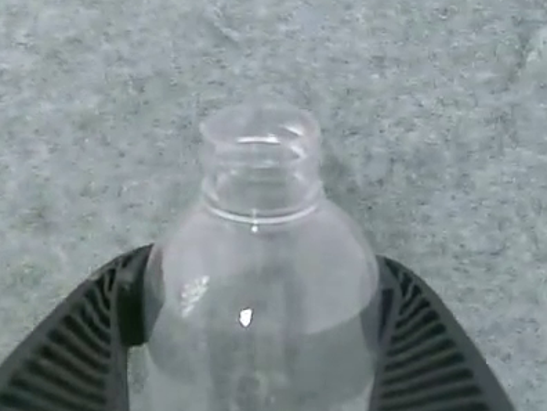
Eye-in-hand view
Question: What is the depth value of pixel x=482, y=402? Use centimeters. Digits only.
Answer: 9.3

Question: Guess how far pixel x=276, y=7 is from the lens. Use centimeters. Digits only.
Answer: 29.1

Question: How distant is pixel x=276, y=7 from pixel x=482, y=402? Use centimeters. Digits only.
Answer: 23.4

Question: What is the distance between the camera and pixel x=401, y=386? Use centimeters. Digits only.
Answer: 9.8

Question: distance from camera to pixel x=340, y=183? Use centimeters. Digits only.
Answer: 25.7

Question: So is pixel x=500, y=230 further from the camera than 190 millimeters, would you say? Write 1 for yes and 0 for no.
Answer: 1

